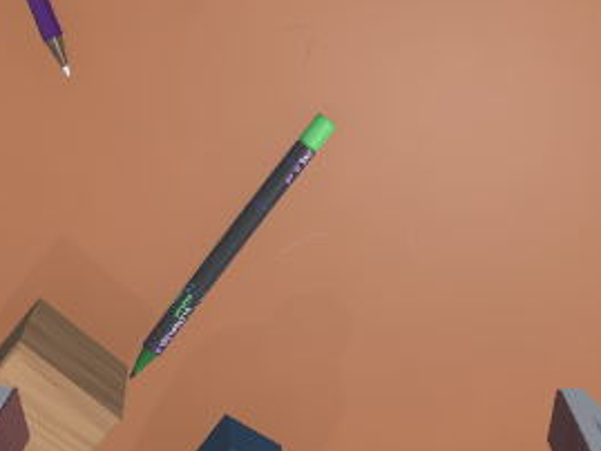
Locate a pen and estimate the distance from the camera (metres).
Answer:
(233, 240), 0.277 metres

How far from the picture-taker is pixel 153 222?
10.99 inches

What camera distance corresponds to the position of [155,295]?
0.941 feet

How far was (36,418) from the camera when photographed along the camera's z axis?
24.1 cm

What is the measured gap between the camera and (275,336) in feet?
0.985

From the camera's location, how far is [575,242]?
1.028ft

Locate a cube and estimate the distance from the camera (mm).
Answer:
(54, 394), 240 mm
